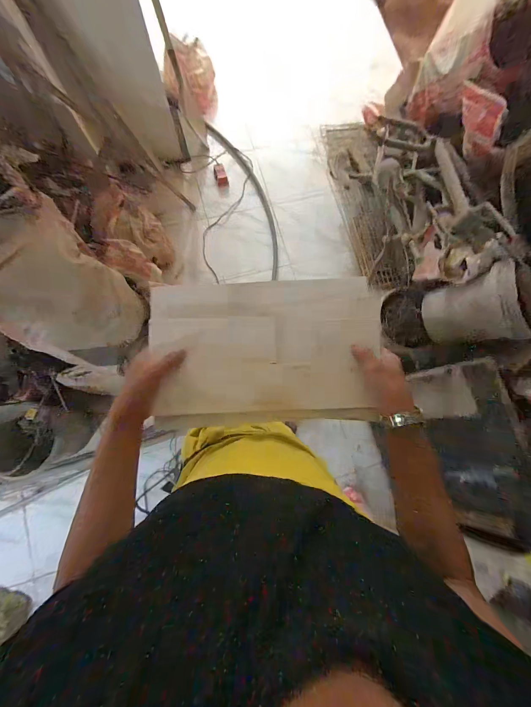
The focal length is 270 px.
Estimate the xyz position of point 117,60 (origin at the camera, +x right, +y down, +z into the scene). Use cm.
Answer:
(-61.2, -121.4, 110.0)

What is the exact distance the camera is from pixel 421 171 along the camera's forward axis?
1206mm

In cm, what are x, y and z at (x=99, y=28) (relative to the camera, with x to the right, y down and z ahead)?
(-63.4, -124.2, 101.6)

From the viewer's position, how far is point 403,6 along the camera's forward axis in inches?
64.43

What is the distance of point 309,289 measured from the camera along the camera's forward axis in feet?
1.651

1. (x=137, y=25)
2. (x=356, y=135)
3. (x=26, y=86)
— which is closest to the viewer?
(x=26, y=86)

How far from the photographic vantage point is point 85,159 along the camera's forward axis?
1.141 meters

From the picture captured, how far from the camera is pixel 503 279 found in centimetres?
87.9

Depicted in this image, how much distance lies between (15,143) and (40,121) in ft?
0.472

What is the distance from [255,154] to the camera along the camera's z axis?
1.564 m

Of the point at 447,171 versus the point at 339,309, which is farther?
the point at 447,171

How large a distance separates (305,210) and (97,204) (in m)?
1.039

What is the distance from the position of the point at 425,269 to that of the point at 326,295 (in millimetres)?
837

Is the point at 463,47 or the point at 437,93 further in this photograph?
the point at 437,93

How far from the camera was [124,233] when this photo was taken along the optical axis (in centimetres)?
124.5

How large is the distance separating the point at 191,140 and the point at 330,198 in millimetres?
844

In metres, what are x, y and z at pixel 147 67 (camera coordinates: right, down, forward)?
(-0.524, -1.268, 1.178)

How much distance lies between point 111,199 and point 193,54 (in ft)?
3.215

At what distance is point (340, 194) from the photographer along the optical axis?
1.481 meters

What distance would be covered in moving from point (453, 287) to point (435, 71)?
89.1 cm

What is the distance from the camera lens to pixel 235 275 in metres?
1.546

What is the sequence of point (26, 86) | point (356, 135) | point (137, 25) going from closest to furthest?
1. point (26, 86)
2. point (137, 25)
3. point (356, 135)
